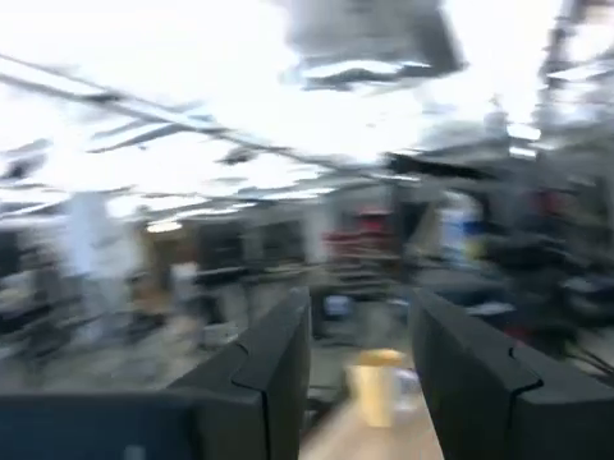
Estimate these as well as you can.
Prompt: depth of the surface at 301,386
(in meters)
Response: The surface at 301,386 is at a depth of 0.09 m.

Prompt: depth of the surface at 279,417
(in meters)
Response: The surface at 279,417 is at a depth of 0.07 m.

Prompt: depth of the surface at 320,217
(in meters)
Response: The surface at 320,217 is at a depth of 4.25 m.

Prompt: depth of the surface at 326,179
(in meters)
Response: The surface at 326,179 is at a depth of 4.27 m.

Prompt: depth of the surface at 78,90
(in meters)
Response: The surface at 78,90 is at a depth of 3.62 m.

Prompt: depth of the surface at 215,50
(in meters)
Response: The surface at 215,50 is at a depth of 3.40 m.

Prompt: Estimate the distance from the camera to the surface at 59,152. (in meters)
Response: Seen from the camera, the surface at 59,152 lies at a depth of 3.82 m.

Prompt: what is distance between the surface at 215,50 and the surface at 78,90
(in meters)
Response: The vector from the surface at 215,50 to the surface at 78,90 has a length of 1.26 m.

